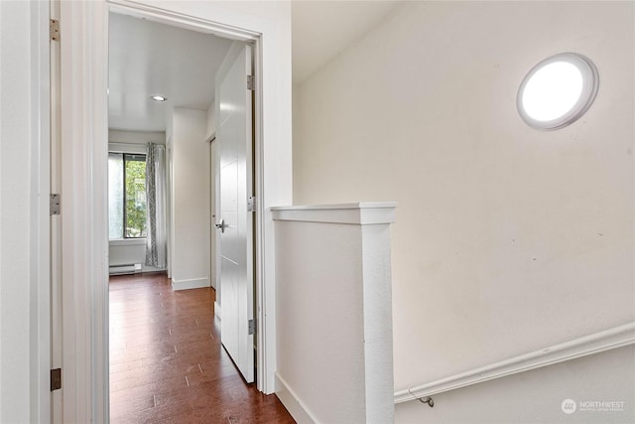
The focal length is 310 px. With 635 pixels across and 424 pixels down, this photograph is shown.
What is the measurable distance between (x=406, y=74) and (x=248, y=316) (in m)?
1.99

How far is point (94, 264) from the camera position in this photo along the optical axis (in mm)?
1417

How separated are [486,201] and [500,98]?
55 cm

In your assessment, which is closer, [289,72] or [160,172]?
[289,72]

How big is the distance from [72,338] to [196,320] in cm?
188

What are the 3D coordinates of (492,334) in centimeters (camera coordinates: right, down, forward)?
(94, 66, 167)

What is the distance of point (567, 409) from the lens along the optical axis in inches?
53.6

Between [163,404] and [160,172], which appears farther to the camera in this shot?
[160,172]

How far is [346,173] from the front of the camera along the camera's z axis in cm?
298

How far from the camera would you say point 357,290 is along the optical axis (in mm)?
1183

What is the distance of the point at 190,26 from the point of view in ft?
5.67

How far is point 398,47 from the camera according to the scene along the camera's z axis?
90.9 inches

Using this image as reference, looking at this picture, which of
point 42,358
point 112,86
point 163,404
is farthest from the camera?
point 112,86

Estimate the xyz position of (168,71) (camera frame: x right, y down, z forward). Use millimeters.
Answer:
(-1563, -1465, 3250)

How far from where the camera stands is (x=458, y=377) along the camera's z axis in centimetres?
160

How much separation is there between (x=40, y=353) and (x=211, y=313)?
7.71 ft

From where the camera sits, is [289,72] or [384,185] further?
[384,185]

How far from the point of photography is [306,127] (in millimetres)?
3760

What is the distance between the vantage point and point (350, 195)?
9.58 ft

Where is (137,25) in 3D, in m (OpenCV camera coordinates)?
(-1.39, -1.44, 2.40)

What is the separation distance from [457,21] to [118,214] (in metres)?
6.04

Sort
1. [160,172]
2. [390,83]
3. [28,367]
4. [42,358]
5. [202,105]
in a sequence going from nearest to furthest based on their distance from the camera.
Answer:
[28,367] → [42,358] → [390,83] → [202,105] → [160,172]

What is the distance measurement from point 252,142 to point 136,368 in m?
1.77
